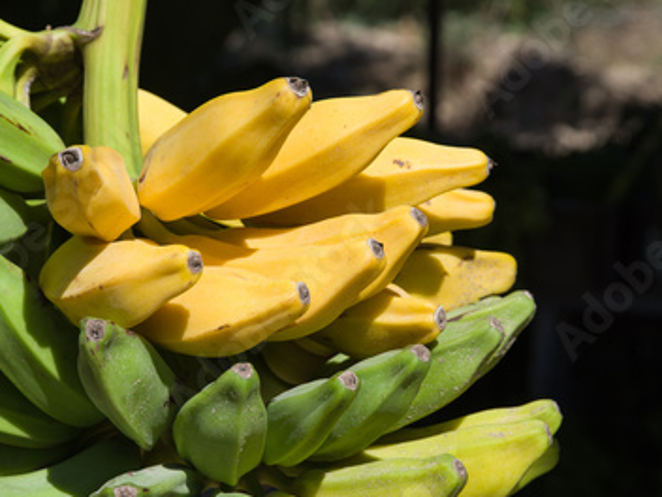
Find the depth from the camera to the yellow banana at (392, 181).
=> 76.8 cm
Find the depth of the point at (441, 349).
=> 75.5 cm
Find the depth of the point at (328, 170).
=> 73.1 cm
